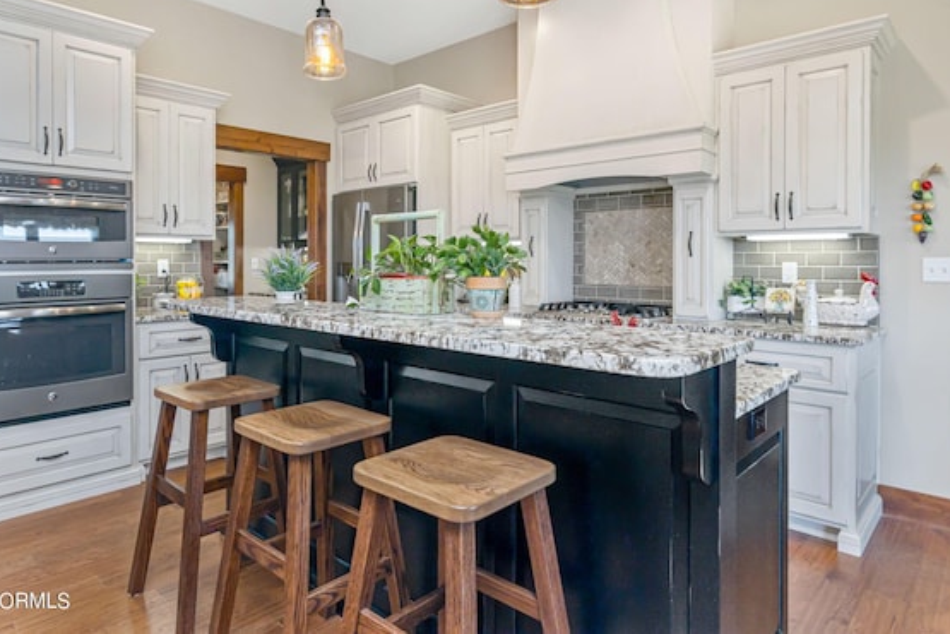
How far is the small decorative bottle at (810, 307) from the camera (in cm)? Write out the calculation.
Edge pixels: (811, 279), (810, 333)
True size ≈ 25.9 cm
Apparent size = √((811 - 810)² + (333 - 279)²) = 54 px
Focal length ≈ 610 px
Distance = focal length × true size / apparent size = 610 × 25.9 / 54 = 292.6 cm
